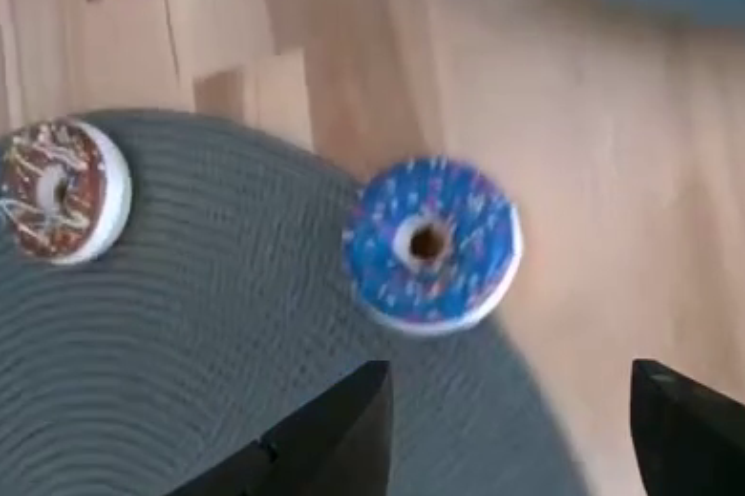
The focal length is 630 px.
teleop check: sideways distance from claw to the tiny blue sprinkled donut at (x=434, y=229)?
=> left: 1.9 cm
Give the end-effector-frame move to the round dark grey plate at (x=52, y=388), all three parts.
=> left: 16.3 cm, then down: 6.2 cm, then forward: 10.4 cm
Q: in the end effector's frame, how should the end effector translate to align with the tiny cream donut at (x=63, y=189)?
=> left: 14.4 cm, then up: 1.1 cm
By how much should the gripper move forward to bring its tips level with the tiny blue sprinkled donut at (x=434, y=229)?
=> ~6.9 cm
